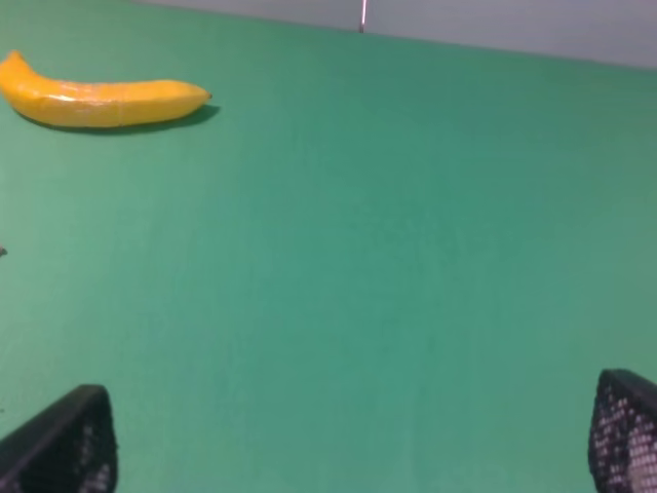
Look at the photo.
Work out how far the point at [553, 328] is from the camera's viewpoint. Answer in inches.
16.6
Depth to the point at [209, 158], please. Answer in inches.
20.6
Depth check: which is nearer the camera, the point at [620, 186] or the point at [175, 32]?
point at [620, 186]
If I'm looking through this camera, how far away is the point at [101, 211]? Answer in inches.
18.8
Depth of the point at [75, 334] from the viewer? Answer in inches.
16.0
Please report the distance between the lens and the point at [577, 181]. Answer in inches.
20.4
